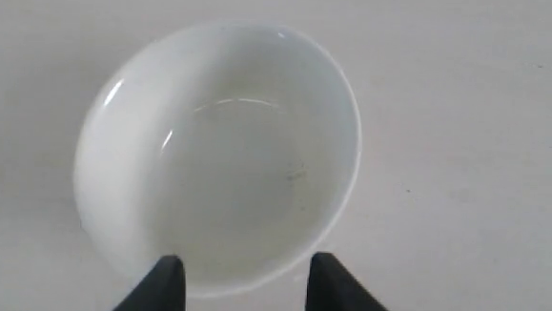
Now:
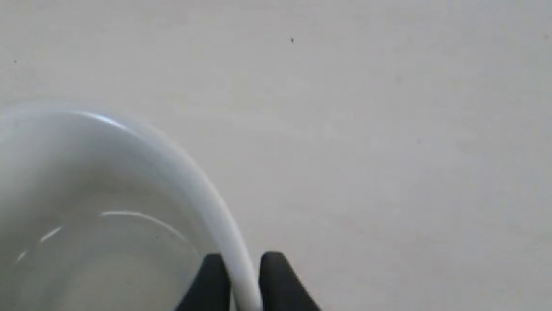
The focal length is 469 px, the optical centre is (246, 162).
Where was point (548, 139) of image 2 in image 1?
[551, 199]
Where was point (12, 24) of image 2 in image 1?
out of view
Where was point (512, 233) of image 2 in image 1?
out of view
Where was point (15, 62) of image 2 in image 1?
out of view
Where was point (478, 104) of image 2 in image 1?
[465, 158]
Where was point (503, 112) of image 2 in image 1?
[496, 167]
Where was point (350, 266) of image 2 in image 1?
out of view
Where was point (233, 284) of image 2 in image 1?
on the gripper
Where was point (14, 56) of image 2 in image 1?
out of view
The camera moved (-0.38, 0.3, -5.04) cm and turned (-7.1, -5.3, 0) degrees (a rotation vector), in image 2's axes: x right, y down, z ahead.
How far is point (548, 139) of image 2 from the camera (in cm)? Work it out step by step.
In image 1: (551, 199)
Lens distortion: small
With the camera's turn undone = (551, 199) rotated by (7.1, 5.3, 0) degrees = (616, 141)
Parallax in x = 616 − 548 = 68 px
Pixels from centre = 616 − 246 = 370 px
Depth = (focal length × move right − pixels from centre × move ahead) / parallax = (469 × (-0.38) − 370 × (-5.04)) / 68 = (-178.22 − (-1864.8)) / 68 = 1686.58 / 68 = 24.8 cm
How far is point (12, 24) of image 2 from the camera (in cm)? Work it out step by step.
In image 1: out of view, so can't triangulate
Estimated depth ≈ 40.8 cm
